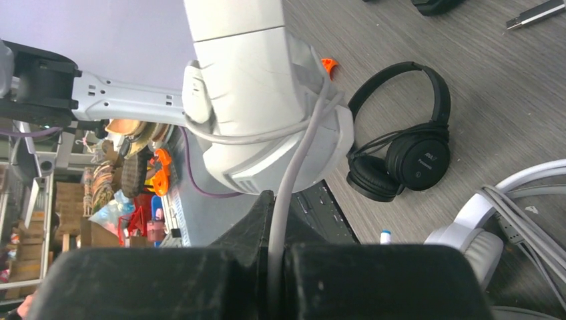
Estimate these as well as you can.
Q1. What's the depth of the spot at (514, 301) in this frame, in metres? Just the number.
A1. 0.286

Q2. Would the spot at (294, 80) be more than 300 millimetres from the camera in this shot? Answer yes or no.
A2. no

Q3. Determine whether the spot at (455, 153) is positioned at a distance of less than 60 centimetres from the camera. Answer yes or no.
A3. yes

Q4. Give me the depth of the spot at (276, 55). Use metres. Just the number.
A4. 0.120

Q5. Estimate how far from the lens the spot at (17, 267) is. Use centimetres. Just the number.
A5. 274.3

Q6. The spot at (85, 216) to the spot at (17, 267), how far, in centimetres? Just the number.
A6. 72.0

